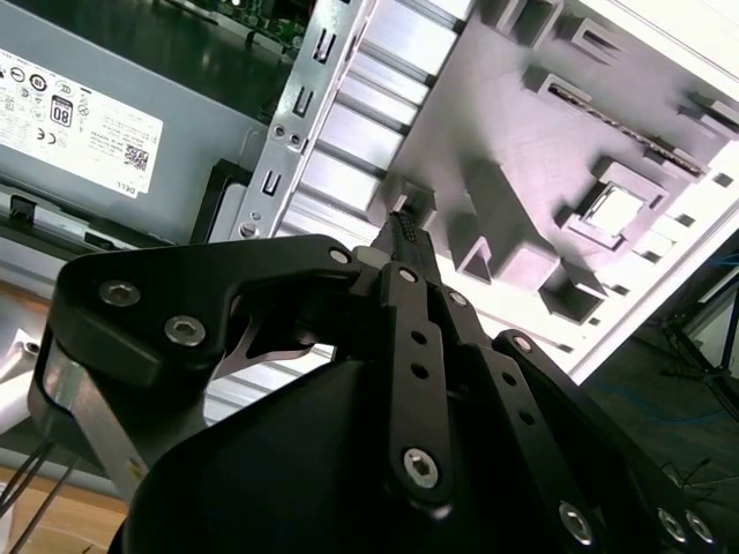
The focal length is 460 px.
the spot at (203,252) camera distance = 96 mm
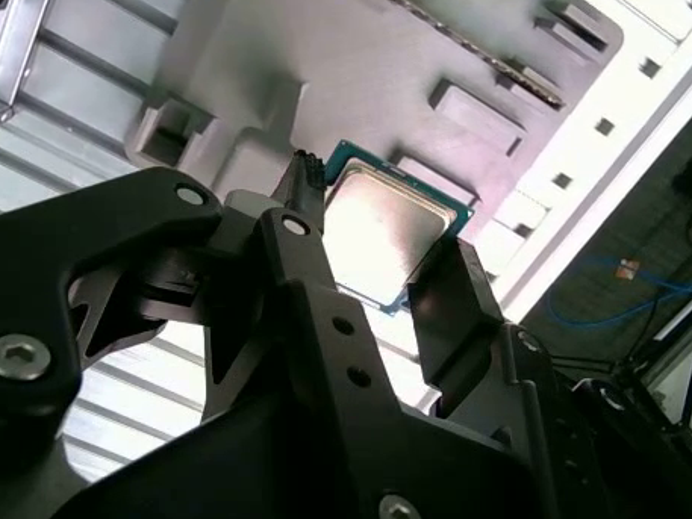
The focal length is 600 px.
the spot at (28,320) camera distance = 71 mm
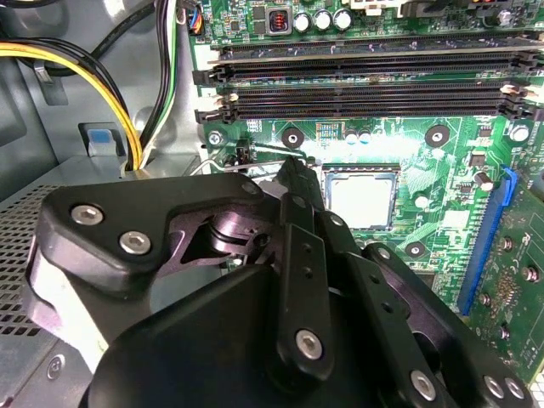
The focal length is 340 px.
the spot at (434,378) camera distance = 69 mm
